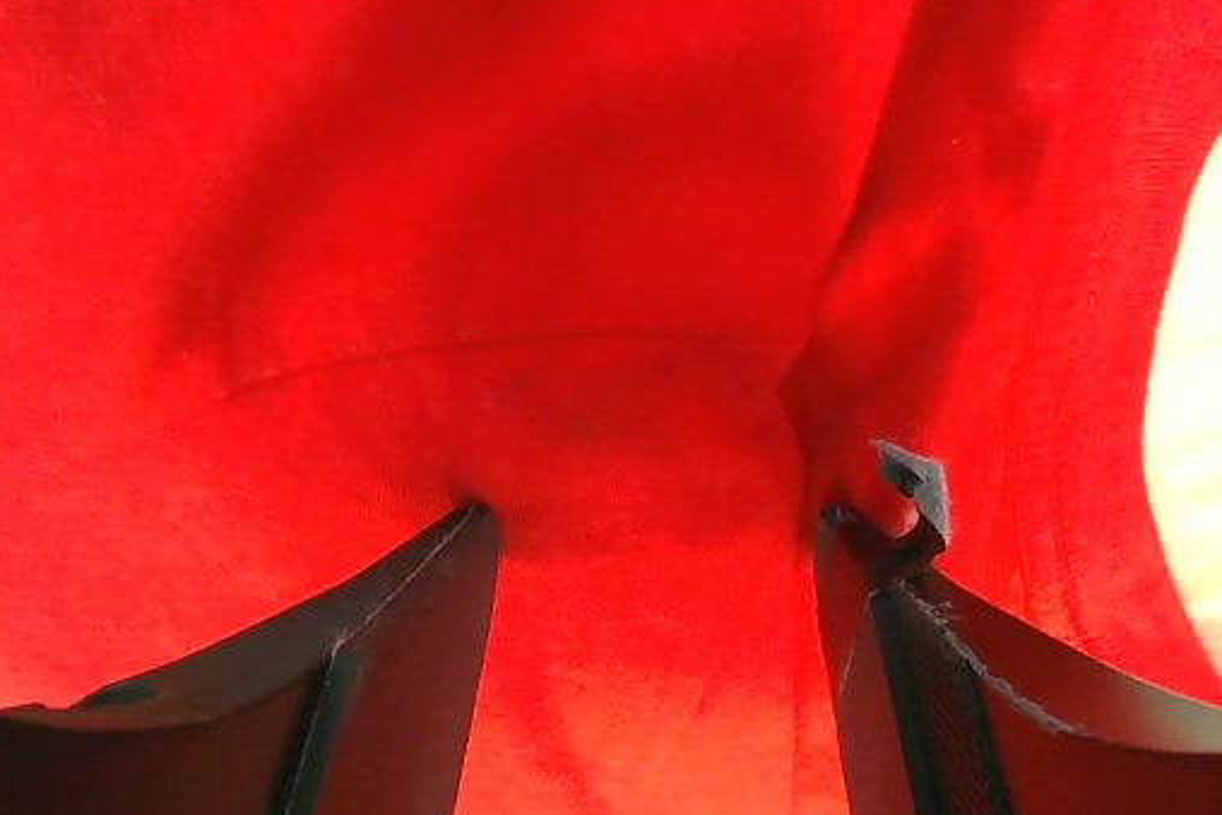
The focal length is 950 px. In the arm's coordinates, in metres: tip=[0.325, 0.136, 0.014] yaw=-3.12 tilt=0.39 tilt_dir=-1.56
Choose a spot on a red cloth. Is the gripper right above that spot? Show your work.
Red cloth: pixel (357, 191)
Going straight down, the gripper lands at: (649, 538)
Offset right in the image ≈ -0.038 m
Offset up in the image ≈ 0.056 m
Image right, in the arm's axes = (cos(yaw), sin(yaw)) = (cos(-3.12), sin(-3.12)) = (-1.000, -0.022)
Image up, in the arm's axes = (-sin(yaw), cos(yaw)) = (0.022, -1.000)
Move = offset right · image right + offset up · image up = -0.038 · (-1.000, -0.022) + 0.056 · (0.022, -1.000) = (0.039, -0.055) m
Target = tip + move = (0.325, 0.136) + (0.039, -0.055) = (0.364, 0.081) m
Distance to move = √(0.039² + (-0.055)²) = 0.067 m
Lined up (within 0.02 m)? 0.067 ≥ 0.02, so no
